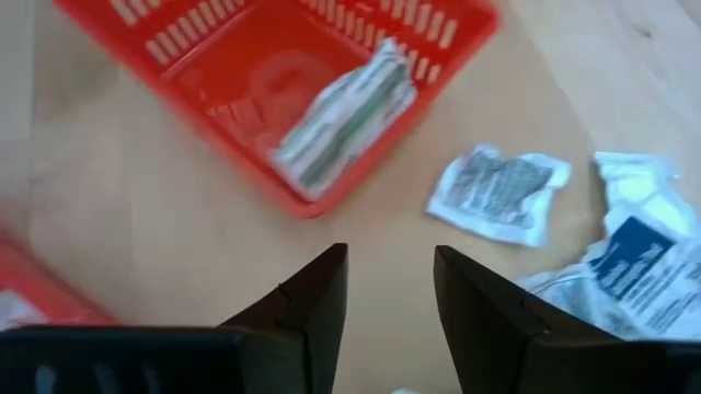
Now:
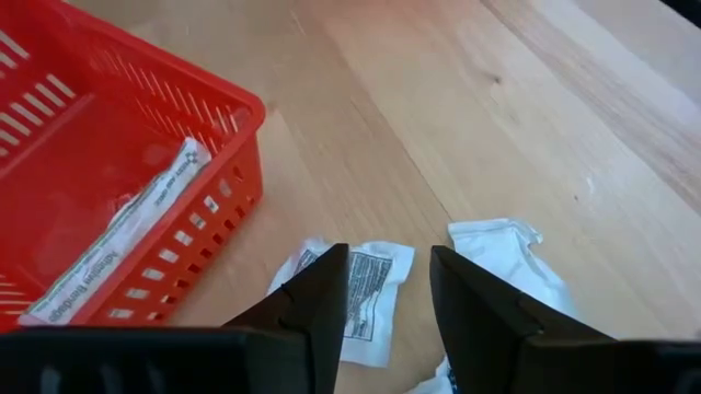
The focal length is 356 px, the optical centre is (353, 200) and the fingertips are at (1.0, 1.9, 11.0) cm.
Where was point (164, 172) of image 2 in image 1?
[366, 65]
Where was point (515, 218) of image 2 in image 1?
[655, 156]
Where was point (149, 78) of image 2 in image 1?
out of view
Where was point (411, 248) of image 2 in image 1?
[566, 164]
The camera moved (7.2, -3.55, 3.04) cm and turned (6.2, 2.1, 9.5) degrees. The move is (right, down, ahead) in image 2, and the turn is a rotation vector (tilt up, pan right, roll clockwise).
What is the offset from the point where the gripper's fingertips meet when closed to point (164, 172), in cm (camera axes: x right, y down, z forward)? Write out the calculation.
In image 1: (366, 65)
Lens distortion: small
Without the rotation = (366, 65) rotated by (-6.2, -2.1, -9.5) degrees = (334, 108)
Parallax in x = 334 - 164 = 170 px
Pixels from centre = 334 - 353 = -19 px
Depth = (focal length * move right - pixels from centre * move ahead) / parallax = (356 * 7.2 - (-19) * 3.04) / 170 = (2563.2 - (-57.76)) / 170 = 2620.96 / 170 = 15.4 cm
Right of the camera = (x - centre x) * depth / focal length = (164 - 353) * 15.4 / 356 = -8.2 cm
Down from the camera = (y - centre y) * depth / focal length = (172 - 200) * 15.4 / 356 = -1.2 cm
Offset = (right, down, depth) - fingertips = (-8.2, -1.2, 15.4) - (1.0, 1.9, 11.0) = (-9.2, -3.1, 4.4) cm
Is that point where the fingertips would close? no
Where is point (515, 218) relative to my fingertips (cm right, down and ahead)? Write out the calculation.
In image 1: (655, 156)
Lens distortion: small
Without the rotation = (655, 156) rotated by (-6.2, -2.1, -9.5) degrees = (622, 149)
Parallax in x = 622 - 515 = 107 px
Pixels from centre = 622 - 353 = 269 px
Depth = (focal length * move right - pixels from centre * move ahead) / parallax = (356 * 7.2 - 269 * 3.04) / 107 = (2563.2 - 817.76) / 107 = 1745.44 / 107 = 16.3 cm
Right of the camera = (x - centre x) * depth / focal length = (515 - 353) * 16.3 / 356 = 7.4 cm
Down from the camera = (y - centre y) * depth / focal length = (218 - 200) * 16.3 / 356 = 0.8 cm
Offset = (right, down, depth) - fingertips = (7.4, 0.8, 16.3) - (1.0, 1.9, 11.0) = (6.4, -1.1, 5.3) cm
Is that point where the fingertips would close? no
